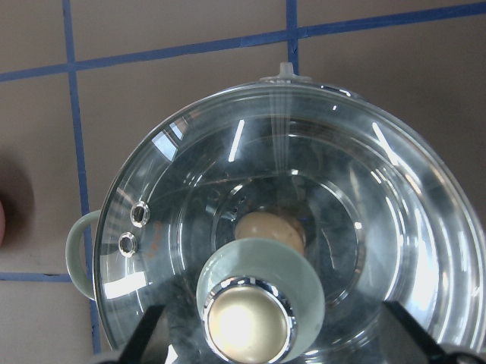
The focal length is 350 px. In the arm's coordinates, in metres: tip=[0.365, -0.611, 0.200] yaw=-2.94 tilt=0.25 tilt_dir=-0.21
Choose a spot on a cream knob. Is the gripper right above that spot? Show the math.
Cream knob: at (247, 325)
Where the gripper would land: (271, 311)
Error right in the picture ≈ -0.009 m
Error up in the picture ≈ -0.004 m
Picture right, in the arm's axes = (cos(yaw), sin(yaw)) = (cos(-2.94), sin(-2.94)) = (-0.980, -0.200)
Picture up, in the arm's axes = (-sin(yaw), cos(yaw)) = (0.200, -0.980)
Move = error right × picture right + error up × picture up = -0.009 × (-0.980, -0.200) + (-0.004) × (0.200, -0.980) = (0.008, 0.006) m
New position = tip + move = (0.365, -0.611) + (0.008, 0.006) = (0.373, -0.605) m
Length of the move = √(0.008² + 0.006²) = 0.010 m
Lined up (within 0.02 m)? 0.010 < 0.02, so yes
